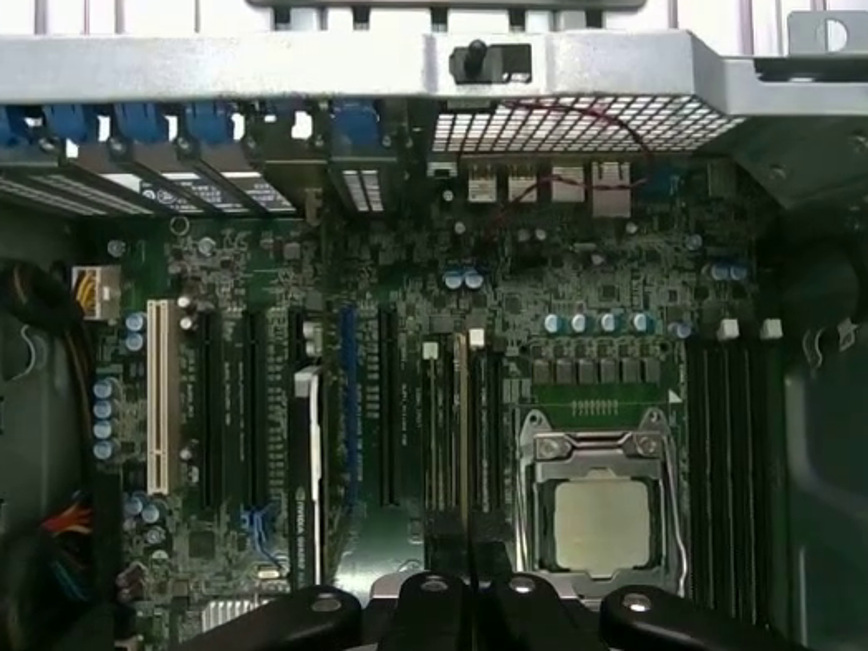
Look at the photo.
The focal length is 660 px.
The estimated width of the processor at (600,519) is 44 mm.
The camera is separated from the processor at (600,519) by 297 mm.
